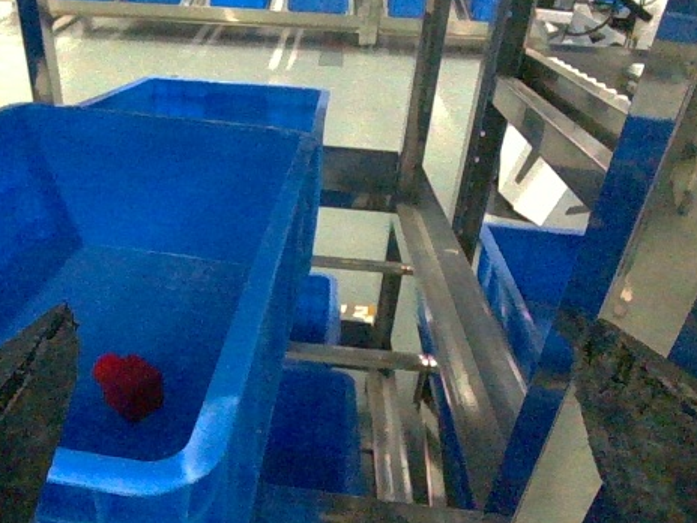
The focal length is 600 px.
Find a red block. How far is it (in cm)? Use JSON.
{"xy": [129, 385], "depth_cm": 44.9}
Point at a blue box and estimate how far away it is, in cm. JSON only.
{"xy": [278, 272], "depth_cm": 37.9}
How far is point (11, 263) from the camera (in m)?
0.648
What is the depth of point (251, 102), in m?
1.070
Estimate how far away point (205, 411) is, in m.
0.251
